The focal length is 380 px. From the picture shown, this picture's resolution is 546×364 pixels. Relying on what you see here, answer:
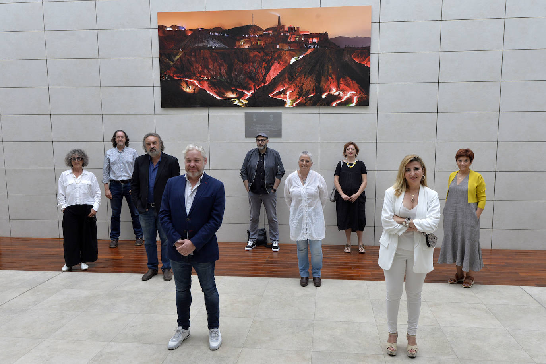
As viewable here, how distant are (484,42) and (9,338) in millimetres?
6906

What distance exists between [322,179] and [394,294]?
184 cm

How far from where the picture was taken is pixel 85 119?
6547 mm

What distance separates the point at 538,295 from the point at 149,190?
446 centimetres

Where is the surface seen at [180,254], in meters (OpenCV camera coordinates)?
(-0.74, 0.58, 3.06)

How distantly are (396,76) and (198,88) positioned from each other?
3177mm

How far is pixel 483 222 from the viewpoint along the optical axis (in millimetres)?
6125

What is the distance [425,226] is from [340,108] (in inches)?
146

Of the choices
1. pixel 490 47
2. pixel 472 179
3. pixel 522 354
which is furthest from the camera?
pixel 490 47

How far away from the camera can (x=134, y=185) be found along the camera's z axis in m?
4.58

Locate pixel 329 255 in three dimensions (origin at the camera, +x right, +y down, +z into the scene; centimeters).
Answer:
(85, 111, 579)

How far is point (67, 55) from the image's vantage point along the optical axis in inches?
254

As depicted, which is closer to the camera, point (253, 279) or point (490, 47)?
point (253, 279)

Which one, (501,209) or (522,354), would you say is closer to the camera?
(522,354)

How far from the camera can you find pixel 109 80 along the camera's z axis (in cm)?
644

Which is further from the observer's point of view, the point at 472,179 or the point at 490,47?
the point at 490,47

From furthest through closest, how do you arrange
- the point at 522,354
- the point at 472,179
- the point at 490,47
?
the point at 490,47 → the point at 472,179 → the point at 522,354

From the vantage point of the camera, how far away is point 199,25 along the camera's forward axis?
620 centimetres

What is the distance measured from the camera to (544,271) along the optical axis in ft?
16.5

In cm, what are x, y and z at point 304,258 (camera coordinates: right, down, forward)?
(37, 91, 455)

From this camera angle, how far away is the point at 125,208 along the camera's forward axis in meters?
6.68

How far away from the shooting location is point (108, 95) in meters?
6.46

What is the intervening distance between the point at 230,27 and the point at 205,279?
449 cm
